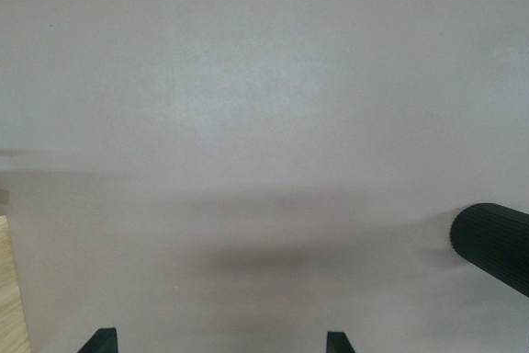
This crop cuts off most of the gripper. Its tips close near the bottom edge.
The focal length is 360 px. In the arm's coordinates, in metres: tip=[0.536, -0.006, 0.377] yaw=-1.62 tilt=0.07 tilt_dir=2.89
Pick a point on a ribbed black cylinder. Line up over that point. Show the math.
Ribbed black cylinder: pixel (496, 236)
Going straight down, the gripper lands at: (241, 202)
Gap right in the image ≈ 0.328 m
Gap up in the image ≈ -0.032 m
Image right, in the arm's axes = (cos(yaw), sin(yaw)) = (cos(-1.62), sin(-1.62)) = (-0.049, -0.999)
Image up, in the arm's axes = (-sin(yaw), cos(yaw)) = (0.999, -0.049)
Move = gap right * image right + gap up * image up = 0.328 * (-0.049, -0.999) + (-0.032) * (0.999, -0.049) = (-0.048, -0.326) m
Goal = tip + move = (0.536, -0.006) + (-0.048, -0.326) = (0.488, -0.332) m
Length of the move = sqrt((-0.048)^2 + (-0.326)^2) = 0.330 m
Lined up before the move (within 0.02 m)? 0.330 >= 0.02, so no
